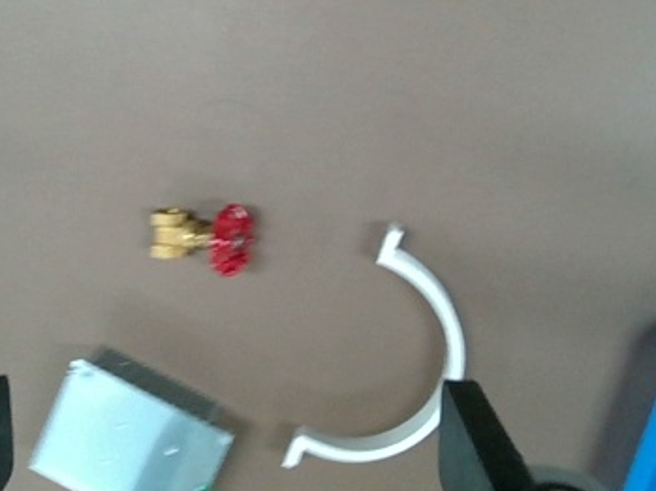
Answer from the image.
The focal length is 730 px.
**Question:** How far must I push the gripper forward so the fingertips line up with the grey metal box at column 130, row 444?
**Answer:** about 363 millimetres

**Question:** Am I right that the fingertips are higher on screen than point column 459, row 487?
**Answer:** yes

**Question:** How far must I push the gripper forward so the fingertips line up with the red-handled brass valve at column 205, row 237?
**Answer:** about 365 millimetres

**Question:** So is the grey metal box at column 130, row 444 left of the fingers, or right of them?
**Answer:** left

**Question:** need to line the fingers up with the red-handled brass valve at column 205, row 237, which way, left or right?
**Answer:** left

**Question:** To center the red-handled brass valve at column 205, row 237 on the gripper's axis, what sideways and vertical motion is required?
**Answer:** left by 38 millimetres; down by 39 millimetres

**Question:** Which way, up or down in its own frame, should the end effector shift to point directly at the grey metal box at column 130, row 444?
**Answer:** down

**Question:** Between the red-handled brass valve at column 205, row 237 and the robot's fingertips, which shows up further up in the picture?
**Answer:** the red-handled brass valve at column 205, row 237

